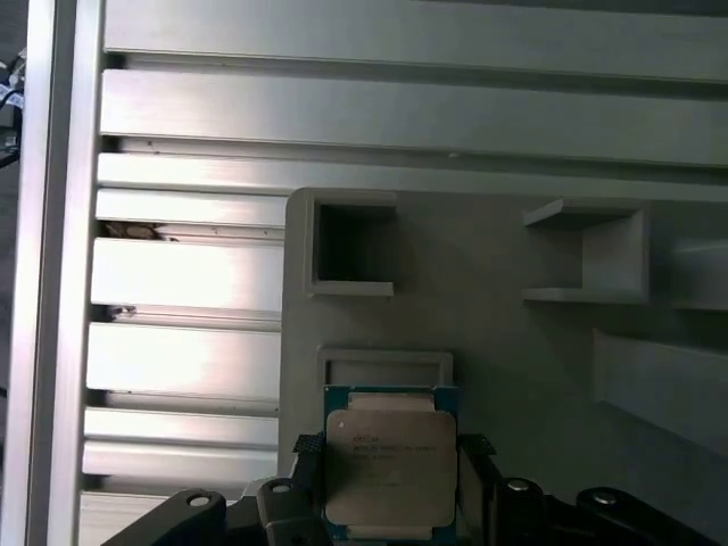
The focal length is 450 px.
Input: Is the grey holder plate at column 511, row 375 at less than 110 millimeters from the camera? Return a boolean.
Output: False
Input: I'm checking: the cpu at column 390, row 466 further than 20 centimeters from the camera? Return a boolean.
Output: False
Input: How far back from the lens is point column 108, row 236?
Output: 21.3 centimeters
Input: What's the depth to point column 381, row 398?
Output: 14.9 centimeters
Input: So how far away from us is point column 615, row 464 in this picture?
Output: 20.2 centimeters
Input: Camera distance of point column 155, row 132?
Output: 20.9 centimeters
